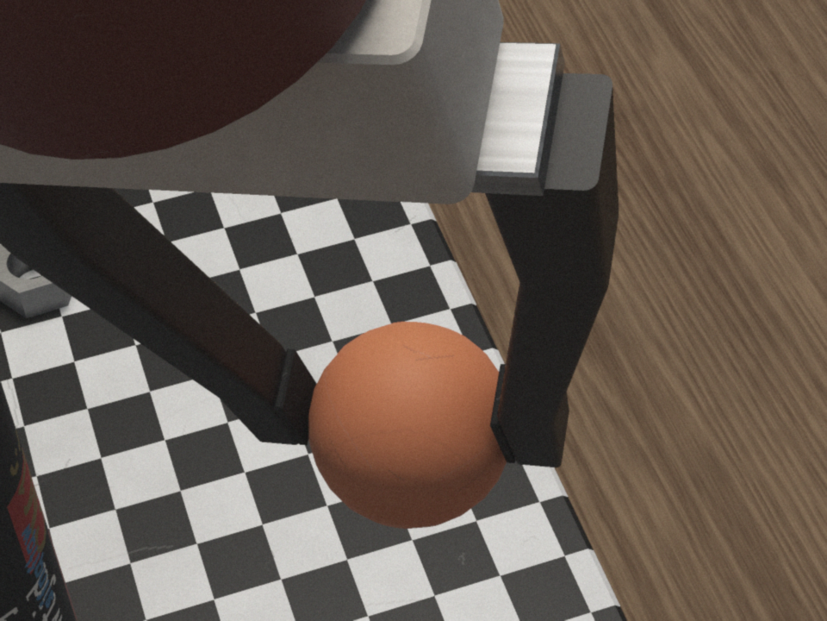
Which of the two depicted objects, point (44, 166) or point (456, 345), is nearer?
point (44, 166)

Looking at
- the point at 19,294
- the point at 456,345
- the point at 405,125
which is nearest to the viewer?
the point at 405,125

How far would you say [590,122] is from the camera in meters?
0.26

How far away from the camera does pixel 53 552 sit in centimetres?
50.6

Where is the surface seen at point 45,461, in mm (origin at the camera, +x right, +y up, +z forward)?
(-118, -49, 583)

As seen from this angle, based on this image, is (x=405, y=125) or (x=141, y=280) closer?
(x=405, y=125)

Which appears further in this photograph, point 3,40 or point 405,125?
point 405,125

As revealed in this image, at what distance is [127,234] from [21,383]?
0.967ft

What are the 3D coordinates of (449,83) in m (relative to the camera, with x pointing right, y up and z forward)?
(0.005, 0.029, 0.235)

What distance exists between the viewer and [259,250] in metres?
0.64

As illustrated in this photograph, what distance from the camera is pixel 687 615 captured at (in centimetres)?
124.0

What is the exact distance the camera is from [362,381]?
0.36 m

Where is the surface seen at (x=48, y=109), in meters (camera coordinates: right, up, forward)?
(-0.042, 0.023, 0.210)

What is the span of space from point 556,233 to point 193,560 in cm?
31.3

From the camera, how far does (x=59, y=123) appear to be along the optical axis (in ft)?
0.70

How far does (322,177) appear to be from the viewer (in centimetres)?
25.0

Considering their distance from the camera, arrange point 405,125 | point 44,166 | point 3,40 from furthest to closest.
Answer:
1. point 44,166
2. point 405,125
3. point 3,40

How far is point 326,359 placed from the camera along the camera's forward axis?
60.7 centimetres

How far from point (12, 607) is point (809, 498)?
906 mm

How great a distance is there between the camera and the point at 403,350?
0.36 m

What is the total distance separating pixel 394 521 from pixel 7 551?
0.14 m

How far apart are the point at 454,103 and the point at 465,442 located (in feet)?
0.43
